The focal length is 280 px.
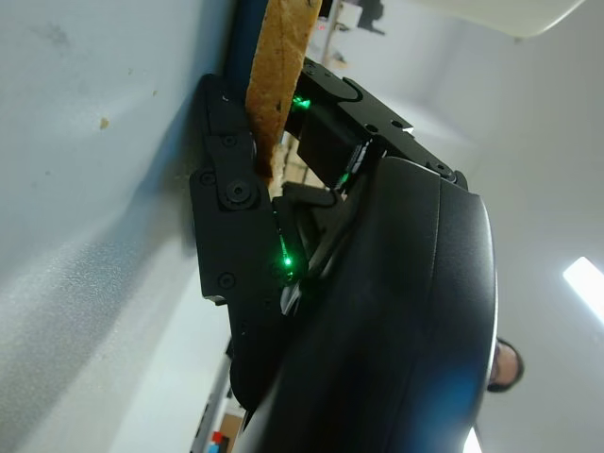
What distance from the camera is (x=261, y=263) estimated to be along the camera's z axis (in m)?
0.077
